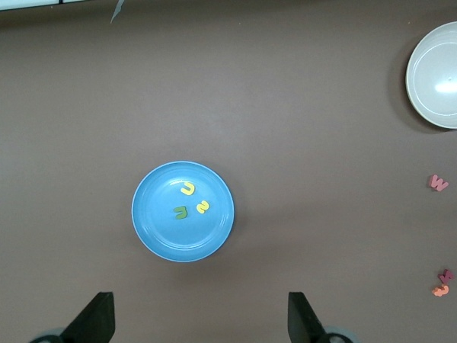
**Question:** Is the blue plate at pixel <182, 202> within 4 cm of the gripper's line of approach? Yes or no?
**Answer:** No

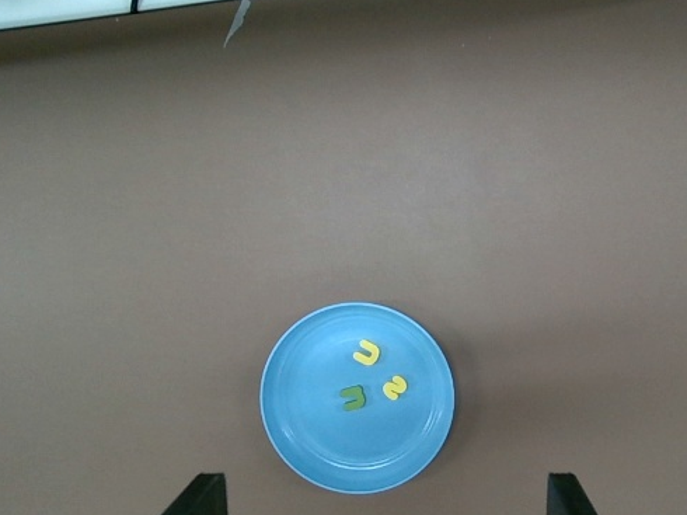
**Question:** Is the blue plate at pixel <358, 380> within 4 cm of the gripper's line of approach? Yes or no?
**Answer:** No

